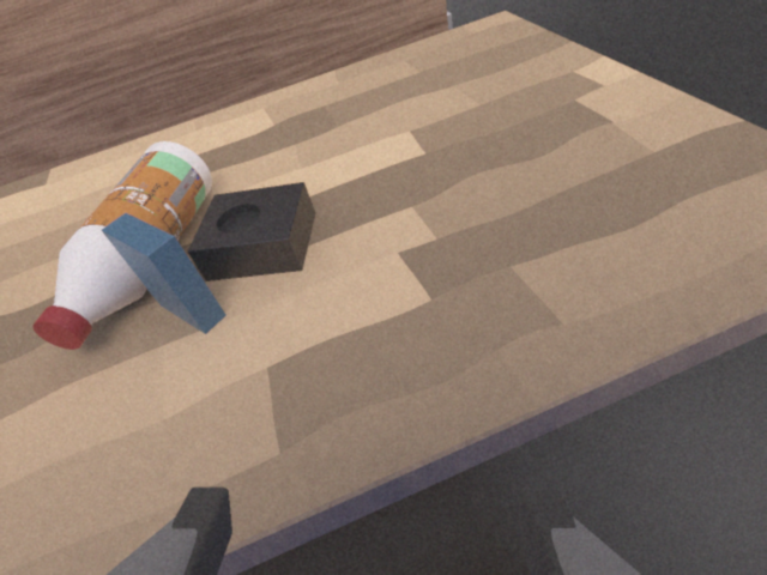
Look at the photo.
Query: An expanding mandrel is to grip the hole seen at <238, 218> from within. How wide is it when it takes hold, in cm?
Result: 3.4
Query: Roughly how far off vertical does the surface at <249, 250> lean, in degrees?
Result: 0
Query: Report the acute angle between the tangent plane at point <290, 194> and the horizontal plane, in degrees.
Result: 0
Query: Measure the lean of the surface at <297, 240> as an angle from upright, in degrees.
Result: 0
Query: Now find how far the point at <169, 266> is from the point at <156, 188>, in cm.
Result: 11.8
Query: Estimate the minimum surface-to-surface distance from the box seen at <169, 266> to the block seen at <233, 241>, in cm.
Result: 1.5
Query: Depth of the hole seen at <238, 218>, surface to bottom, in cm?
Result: 0.7
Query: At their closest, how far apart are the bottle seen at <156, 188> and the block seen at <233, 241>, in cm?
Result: 2.4
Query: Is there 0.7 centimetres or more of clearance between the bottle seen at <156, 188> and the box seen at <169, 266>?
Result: no
